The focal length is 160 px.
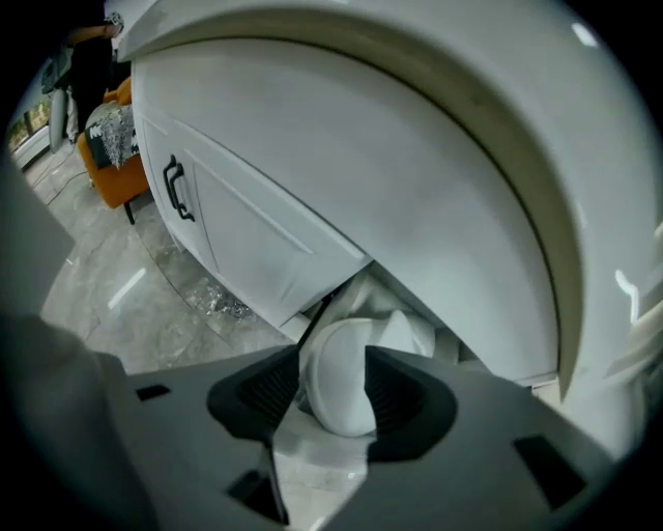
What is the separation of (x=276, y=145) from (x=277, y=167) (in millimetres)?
15

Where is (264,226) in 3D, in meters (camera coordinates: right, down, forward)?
(-0.068, -0.044, 0.147)

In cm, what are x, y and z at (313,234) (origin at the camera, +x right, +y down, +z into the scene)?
(-1.5, -2.9, 12.4)

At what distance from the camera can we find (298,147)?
79mm

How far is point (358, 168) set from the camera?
0.244ft

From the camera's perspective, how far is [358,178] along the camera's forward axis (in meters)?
0.078

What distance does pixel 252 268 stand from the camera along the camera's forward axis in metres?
0.233

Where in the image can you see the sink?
(539, 104)

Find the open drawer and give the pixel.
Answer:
(406, 324)

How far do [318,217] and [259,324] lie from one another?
0.648 metres

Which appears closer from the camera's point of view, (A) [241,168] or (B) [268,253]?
(A) [241,168]

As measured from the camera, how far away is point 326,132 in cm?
6.6

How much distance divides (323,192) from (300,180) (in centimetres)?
1.8

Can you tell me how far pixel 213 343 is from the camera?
541 mm

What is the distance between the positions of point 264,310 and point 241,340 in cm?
33.6

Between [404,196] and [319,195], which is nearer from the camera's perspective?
[404,196]

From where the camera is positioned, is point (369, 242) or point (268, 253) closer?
point (369, 242)

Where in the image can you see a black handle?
(175,188)

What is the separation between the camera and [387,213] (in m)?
0.085

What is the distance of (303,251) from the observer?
14.6 cm
